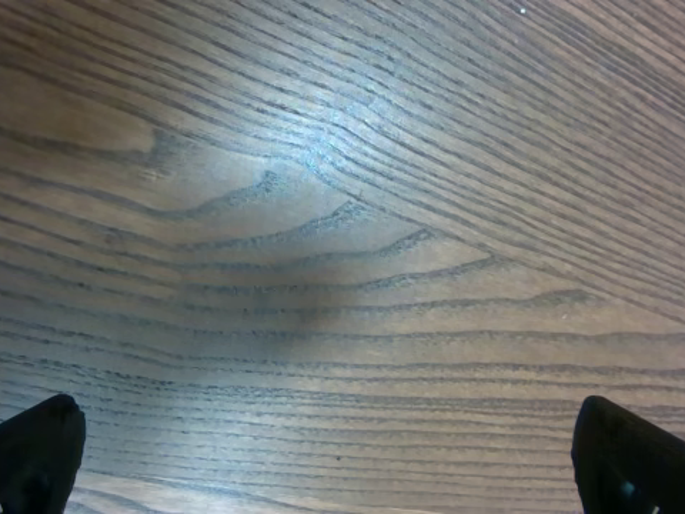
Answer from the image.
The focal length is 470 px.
Which one is closer up, the point at (47,229) or the point at (513,219)? Answer in a sentence.
Answer: The point at (47,229) sits closer.
Quick one: depth of the point at (134,453)? Tell me briefly.
Answer: Estimated at 165 millimetres.
Say the depth of the point at (602,207). Tell me briefly.
Answer: Somewhere near 198 millimetres.
Estimate depth: the point at (544,299). Answer in a sentence.
Answer: That's 201 millimetres.
How far is the point at (380,333) from the point at (134,453)? Tell me briefly.
Answer: Looks like 101 millimetres.
How far from the camera would you say the point at (611,70) is? Tell me briefly.
Answer: Roughly 182 millimetres.
Depth estimate for the point at (380,333), please. Answer in a sentence.
Answer: It's about 182 millimetres away.
If you stretched a string from the point at (47,229) straight to the point at (513,219), how long would it be? Tell me briefly.
Answer: Looks like 165 millimetres.
